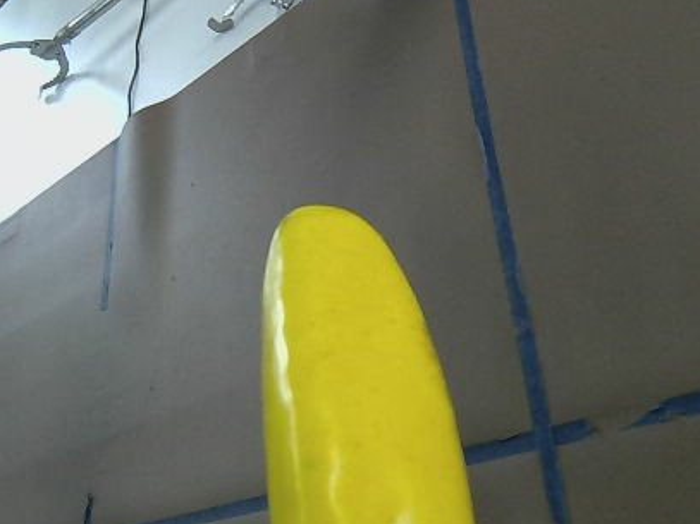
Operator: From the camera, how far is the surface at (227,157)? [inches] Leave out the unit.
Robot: 26.1
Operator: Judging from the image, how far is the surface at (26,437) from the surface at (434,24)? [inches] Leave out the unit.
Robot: 20.4
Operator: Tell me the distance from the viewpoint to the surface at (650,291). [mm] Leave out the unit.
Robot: 392
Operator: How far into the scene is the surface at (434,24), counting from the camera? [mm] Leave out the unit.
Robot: 552
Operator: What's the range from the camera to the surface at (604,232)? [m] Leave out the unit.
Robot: 0.418
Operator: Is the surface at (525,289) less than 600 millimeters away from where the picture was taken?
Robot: yes
